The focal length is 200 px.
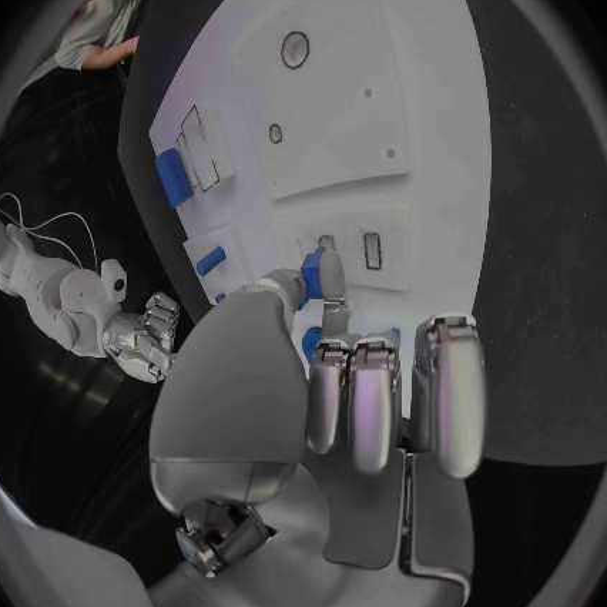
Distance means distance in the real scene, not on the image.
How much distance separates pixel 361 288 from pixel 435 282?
6.2 cm

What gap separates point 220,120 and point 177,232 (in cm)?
17.5

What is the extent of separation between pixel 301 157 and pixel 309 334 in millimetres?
133

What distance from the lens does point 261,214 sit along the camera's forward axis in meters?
0.173

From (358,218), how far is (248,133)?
108 mm

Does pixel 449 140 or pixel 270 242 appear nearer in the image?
pixel 449 140

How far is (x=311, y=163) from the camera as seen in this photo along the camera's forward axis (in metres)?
0.128

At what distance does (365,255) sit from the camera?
146 mm

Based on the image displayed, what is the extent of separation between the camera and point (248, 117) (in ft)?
0.423

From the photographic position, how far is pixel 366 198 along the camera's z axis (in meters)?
0.129

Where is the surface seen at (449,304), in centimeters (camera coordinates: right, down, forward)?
(11.7, -0.1, 13.2)

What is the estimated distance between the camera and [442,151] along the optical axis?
0.091m

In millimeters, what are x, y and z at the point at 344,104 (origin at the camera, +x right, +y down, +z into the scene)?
(26, -102, 99)

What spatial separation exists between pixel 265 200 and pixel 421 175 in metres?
0.125

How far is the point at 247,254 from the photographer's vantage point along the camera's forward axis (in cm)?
20.4

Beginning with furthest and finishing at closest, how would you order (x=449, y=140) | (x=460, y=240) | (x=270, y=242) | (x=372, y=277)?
1. (x=270, y=242)
2. (x=372, y=277)
3. (x=460, y=240)
4. (x=449, y=140)

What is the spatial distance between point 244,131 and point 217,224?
0.091m

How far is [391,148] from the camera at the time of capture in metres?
0.101

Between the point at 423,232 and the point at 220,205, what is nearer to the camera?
the point at 423,232

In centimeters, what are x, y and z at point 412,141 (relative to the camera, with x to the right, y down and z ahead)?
(6.9, -8.3, 9.7)

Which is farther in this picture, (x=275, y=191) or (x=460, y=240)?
(x=275, y=191)

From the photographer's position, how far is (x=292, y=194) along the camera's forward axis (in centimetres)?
15.2

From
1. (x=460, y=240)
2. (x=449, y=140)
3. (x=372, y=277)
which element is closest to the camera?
(x=449, y=140)
